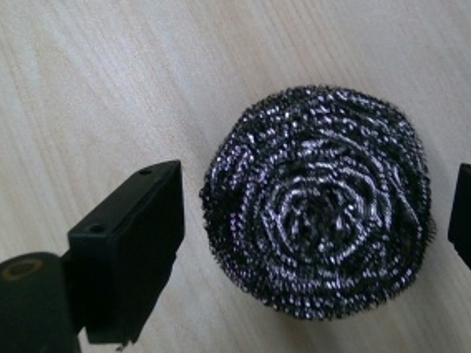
the round steel-wool scourer est. width (cm) = 5.5
